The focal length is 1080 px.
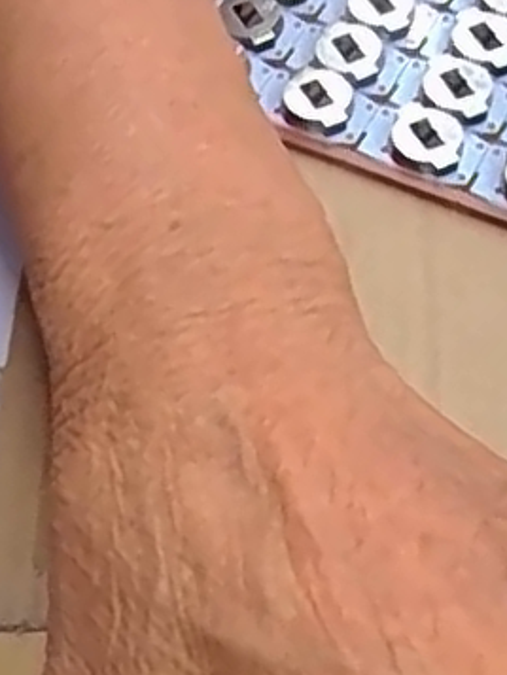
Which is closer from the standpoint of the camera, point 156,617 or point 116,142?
point 156,617

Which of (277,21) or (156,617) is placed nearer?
(156,617)

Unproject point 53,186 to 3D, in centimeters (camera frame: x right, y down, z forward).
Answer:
(-3.4, -2.6, 19.0)

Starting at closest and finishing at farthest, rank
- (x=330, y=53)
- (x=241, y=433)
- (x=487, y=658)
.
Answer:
(x=487, y=658) < (x=241, y=433) < (x=330, y=53)

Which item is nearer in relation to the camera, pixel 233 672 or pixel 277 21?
pixel 233 672

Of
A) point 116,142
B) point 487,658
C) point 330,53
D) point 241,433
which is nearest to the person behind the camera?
point 487,658

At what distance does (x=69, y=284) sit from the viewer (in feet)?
0.600

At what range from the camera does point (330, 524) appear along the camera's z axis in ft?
0.512

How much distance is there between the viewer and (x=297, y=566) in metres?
0.152

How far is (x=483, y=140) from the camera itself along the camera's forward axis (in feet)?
0.861

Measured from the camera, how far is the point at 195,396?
168 mm

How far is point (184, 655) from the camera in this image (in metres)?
0.151

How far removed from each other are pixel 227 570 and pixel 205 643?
0.011 meters

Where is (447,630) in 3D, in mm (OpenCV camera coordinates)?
(27, 41, 147)

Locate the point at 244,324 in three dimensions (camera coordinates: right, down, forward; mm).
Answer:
(-1, -2, 177)

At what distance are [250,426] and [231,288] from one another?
0.026 m

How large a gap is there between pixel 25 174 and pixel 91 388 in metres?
0.044

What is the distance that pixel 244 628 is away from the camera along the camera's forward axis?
14.7 cm

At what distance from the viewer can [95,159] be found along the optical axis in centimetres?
18.9

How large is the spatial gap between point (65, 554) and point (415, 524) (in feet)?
0.178

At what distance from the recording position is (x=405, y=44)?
0.285m

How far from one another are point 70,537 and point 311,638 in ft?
0.145

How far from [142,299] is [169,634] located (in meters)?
0.054
